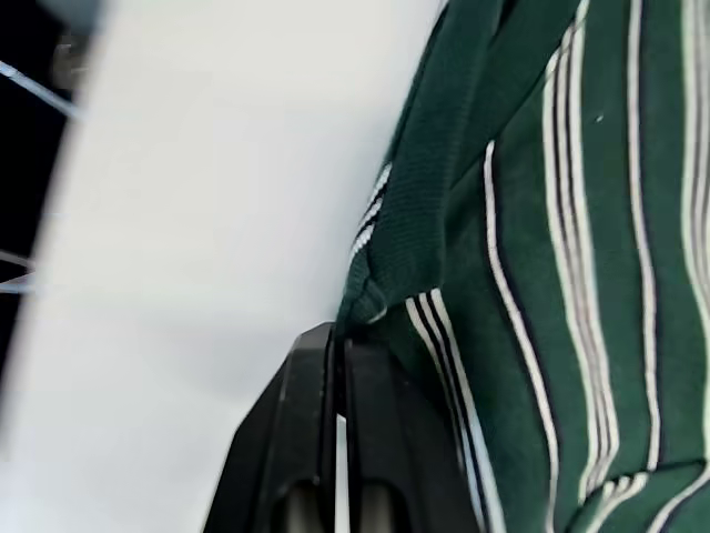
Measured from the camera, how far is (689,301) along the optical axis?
12.3 cm

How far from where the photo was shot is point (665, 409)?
5.07 inches

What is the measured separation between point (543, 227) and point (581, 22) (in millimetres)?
75

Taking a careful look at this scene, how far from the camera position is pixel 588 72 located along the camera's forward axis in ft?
0.39

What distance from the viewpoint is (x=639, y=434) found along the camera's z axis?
13.0 centimetres

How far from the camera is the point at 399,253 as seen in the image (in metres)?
0.10

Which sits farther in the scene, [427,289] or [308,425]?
[427,289]

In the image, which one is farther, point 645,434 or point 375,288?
point 645,434

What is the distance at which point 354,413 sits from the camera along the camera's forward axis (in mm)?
60

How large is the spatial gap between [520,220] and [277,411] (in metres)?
0.09

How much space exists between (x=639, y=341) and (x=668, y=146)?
74 mm

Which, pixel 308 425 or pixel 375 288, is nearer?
pixel 308 425

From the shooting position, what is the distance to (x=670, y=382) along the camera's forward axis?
0.13 meters

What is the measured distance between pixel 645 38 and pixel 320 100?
0.12 metres

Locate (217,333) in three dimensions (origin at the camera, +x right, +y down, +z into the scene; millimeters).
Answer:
(-50, 16, 125)

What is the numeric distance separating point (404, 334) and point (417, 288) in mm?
14

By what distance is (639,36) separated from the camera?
0.12 meters

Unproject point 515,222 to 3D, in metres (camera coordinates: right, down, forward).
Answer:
(0.052, -0.021, 0.107)

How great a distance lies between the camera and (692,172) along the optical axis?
124mm

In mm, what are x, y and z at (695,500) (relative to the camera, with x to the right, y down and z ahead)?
(137, 84, 129)

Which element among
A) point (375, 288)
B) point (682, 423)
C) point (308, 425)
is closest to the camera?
point (308, 425)

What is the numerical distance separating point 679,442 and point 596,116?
0.424 feet

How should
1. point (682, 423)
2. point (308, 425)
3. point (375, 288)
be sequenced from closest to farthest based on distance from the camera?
point (308, 425)
point (375, 288)
point (682, 423)
